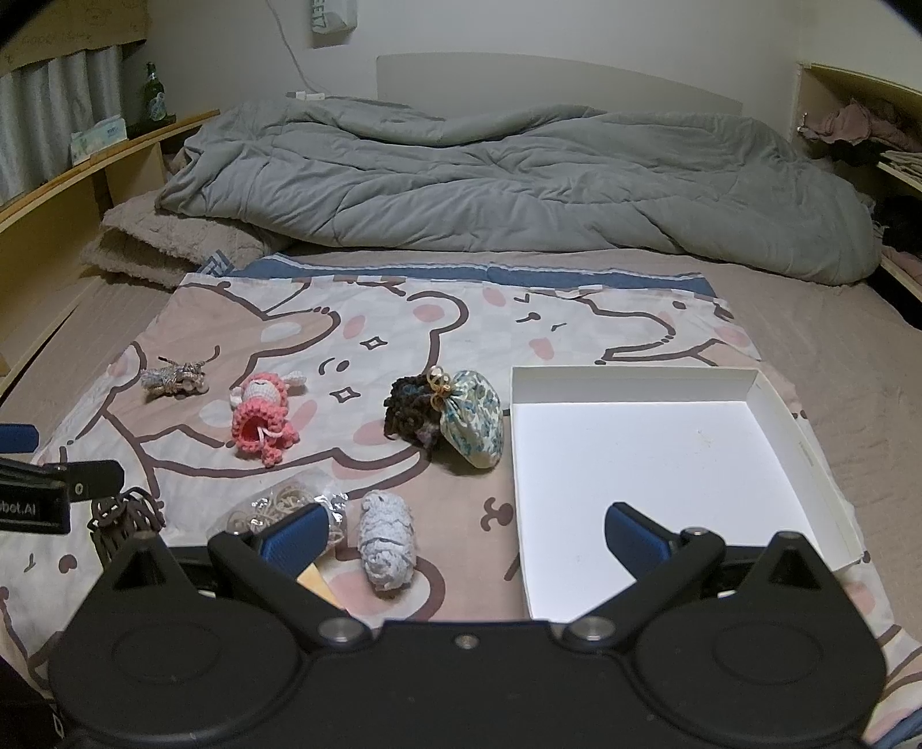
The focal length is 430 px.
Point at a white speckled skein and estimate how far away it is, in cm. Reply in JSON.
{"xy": [385, 526], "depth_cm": 31.5}
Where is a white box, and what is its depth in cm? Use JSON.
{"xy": [692, 446], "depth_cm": 42.2}
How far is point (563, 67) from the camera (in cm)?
96.6
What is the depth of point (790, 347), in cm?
58.7
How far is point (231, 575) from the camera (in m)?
0.069
